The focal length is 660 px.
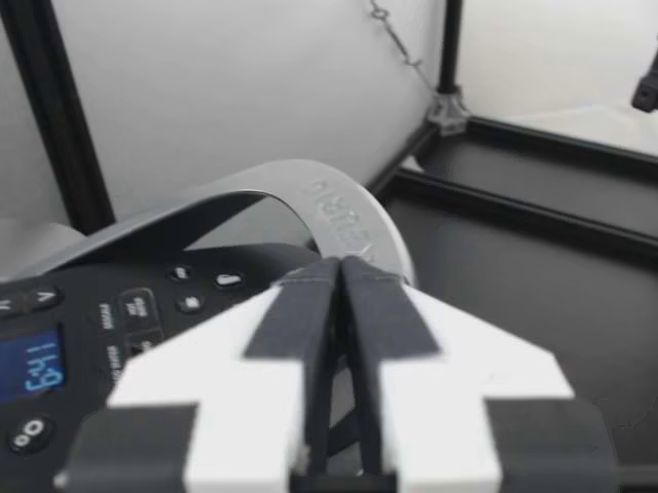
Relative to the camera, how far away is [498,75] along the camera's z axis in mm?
818

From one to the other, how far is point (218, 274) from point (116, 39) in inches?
9.13

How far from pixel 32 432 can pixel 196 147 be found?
33.9 cm

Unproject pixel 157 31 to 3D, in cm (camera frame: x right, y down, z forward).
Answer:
(-11.9, -13.2, 40.7)

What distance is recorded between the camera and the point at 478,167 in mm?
754

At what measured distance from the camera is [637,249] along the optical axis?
2.128 feet

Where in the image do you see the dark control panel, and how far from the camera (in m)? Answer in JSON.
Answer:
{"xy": [155, 298], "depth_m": 0.201}

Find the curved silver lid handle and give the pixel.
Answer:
(329, 200)

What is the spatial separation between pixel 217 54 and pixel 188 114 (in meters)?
0.047

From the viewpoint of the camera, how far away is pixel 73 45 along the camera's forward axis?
358 millimetres

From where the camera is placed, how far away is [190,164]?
478 mm

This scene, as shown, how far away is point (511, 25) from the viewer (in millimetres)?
775

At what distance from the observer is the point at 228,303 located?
0.668 ft

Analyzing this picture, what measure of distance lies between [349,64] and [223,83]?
0.555 feet

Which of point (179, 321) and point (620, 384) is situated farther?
point (620, 384)

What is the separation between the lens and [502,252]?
65.7 centimetres

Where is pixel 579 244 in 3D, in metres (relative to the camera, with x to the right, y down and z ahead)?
(0.232, 0.002, 0.663)

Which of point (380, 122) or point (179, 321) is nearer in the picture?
point (179, 321)

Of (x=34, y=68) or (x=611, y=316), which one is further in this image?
(x=611, y=316)
